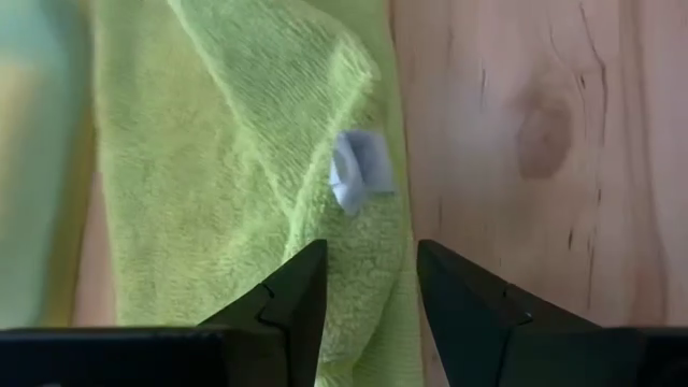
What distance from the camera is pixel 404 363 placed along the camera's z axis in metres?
0.123

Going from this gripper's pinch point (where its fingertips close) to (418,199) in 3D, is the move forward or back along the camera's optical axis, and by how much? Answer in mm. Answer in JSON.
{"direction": "forward", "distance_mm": 25}

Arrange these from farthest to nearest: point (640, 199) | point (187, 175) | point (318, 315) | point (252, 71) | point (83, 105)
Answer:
1. point (83, 105)
2. point (187, 175)
3. point (252, 71)
4. point (640, 199)
5. point (318, 315)

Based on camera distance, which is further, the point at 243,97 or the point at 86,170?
the point at 86,170

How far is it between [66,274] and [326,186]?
0.167 m

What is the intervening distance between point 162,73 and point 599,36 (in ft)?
0.611

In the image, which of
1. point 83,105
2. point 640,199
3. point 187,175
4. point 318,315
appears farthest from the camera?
point 83,105

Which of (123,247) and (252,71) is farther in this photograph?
(123,247)

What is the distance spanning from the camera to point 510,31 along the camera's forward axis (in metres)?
0.128

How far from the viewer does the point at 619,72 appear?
115mm

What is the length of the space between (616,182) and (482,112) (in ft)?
0.162

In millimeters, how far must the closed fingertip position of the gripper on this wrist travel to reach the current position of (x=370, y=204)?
18

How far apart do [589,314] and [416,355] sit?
5.9 cm

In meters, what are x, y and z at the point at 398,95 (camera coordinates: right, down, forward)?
(0.020, -0.040, 0.136)

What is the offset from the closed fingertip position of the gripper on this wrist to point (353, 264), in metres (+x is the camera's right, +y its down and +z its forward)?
(-0.008, 0.003, 0.006)

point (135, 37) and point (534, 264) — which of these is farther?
point (135, 37)

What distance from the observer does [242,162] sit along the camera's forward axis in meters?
0.154

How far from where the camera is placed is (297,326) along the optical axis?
0.064m

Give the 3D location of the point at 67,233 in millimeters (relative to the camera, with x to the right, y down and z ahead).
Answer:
(-151, 20, 185)

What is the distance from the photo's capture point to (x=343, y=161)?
0.377 ft

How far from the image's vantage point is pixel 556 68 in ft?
0.399

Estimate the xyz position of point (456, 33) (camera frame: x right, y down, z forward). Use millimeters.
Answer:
(43, -63, 134)

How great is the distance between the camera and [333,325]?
0.113 metres

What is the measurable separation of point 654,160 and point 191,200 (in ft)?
0.587

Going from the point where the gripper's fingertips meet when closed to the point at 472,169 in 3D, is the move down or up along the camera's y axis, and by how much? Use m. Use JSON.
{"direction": "up", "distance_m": 0.029}

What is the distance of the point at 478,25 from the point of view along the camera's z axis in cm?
13.2

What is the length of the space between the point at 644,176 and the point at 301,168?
0.378 feet
